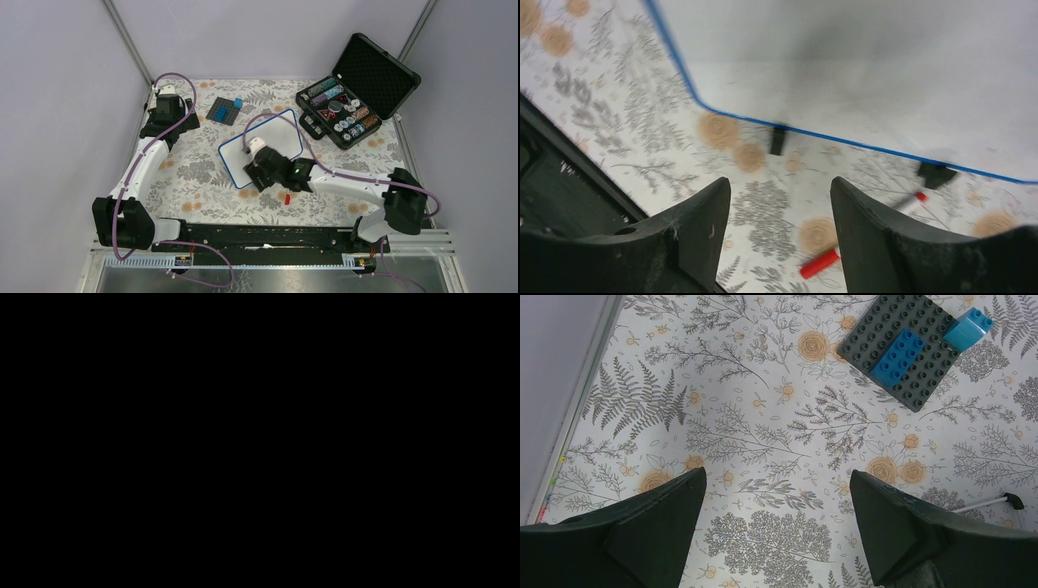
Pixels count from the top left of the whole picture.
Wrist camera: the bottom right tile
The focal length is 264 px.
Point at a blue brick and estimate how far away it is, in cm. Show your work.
Location: (898, 353)
Opposite edges: (880, 382), (916, 335)
Size in pixels = sqrt((916 - 880)^2 + (382 - 335)^2) = 59 px
Actual size ≈ 6.9 cm
Distance from the camera = focal length * actual size / size in pixels = 264 * 6.9 / 59 = 30.9 cm
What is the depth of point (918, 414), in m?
0.337
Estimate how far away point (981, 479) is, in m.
0.336
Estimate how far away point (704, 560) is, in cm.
32.0
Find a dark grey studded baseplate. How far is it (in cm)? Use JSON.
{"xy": [880, 325], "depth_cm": 33.1}
